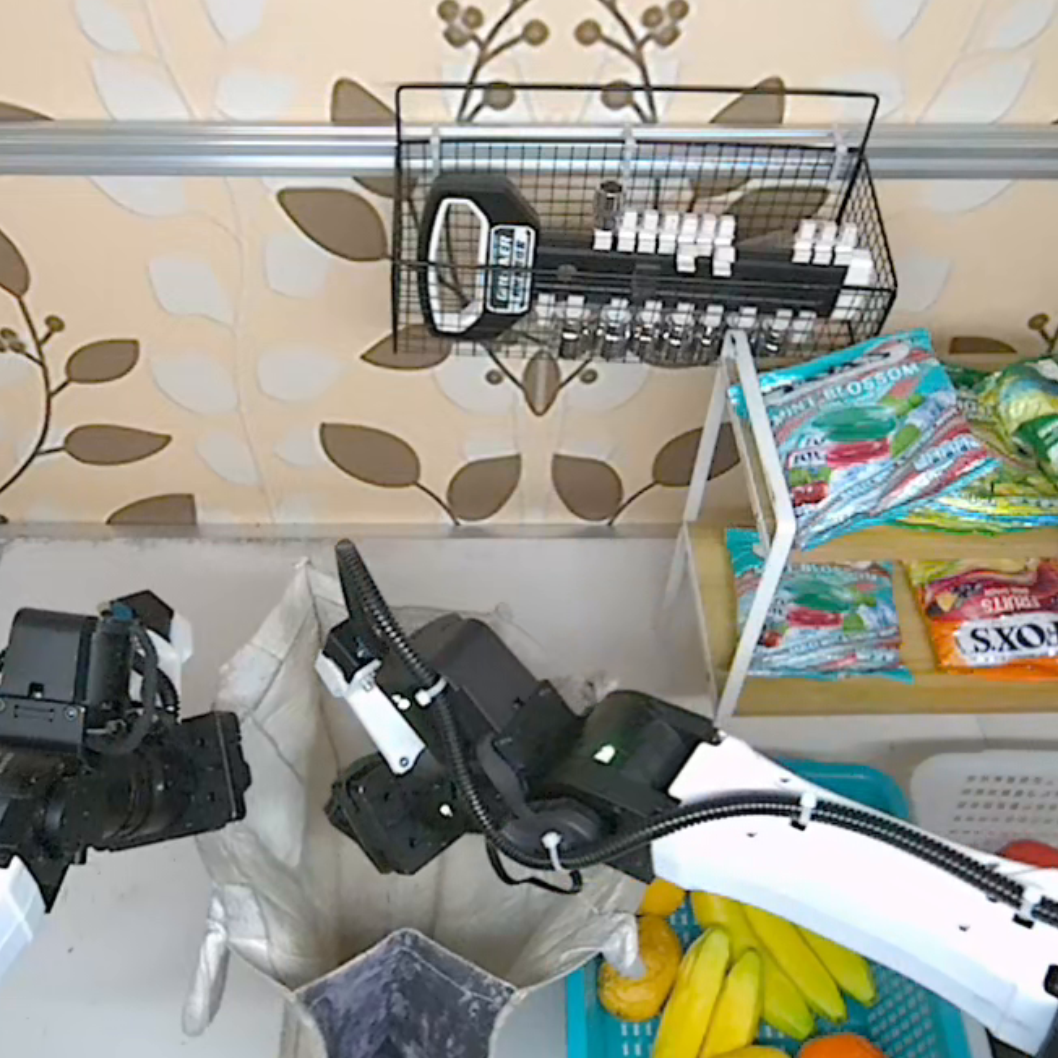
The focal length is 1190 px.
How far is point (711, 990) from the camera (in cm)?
87.5
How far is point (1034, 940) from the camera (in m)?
0.474
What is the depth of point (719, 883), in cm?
54.3
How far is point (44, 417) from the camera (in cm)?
116.7
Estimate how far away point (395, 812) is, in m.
0.699
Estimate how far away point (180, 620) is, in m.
0.738
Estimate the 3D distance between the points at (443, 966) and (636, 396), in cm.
65.7
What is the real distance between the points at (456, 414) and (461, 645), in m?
0.603
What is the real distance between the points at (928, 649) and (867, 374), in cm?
24.7
